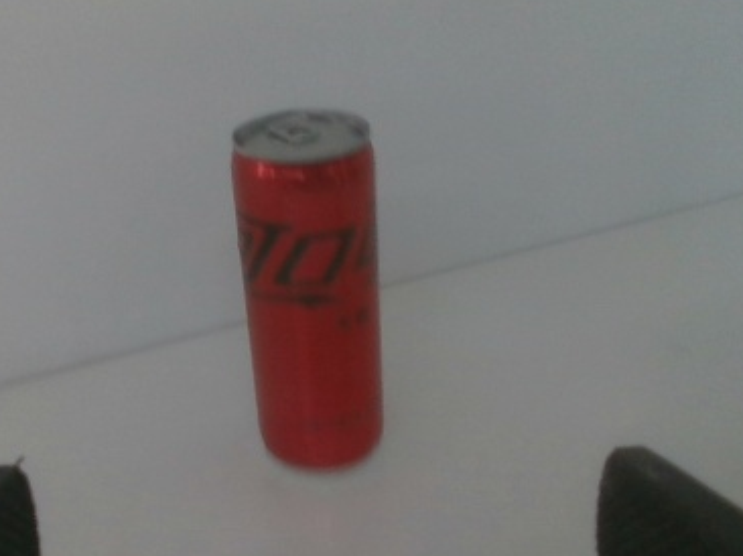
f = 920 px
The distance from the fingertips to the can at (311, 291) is 0.217 metres.
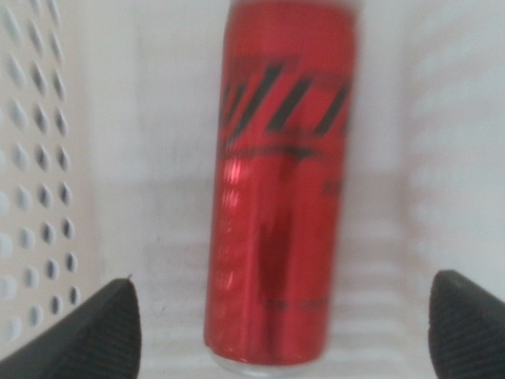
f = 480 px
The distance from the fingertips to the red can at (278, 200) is 0.068 metres.
